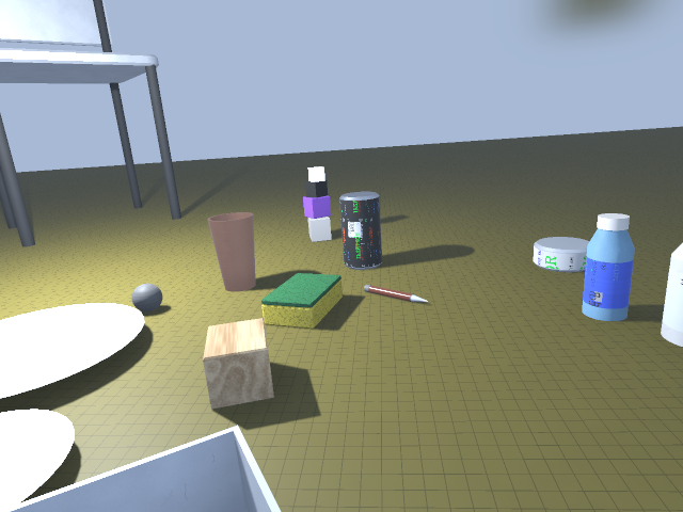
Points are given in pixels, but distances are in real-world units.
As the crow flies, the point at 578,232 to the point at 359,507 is 781 millimetres.
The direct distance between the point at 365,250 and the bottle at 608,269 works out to 353 millimetres.
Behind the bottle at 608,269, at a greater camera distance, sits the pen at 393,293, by 122 millimetres.
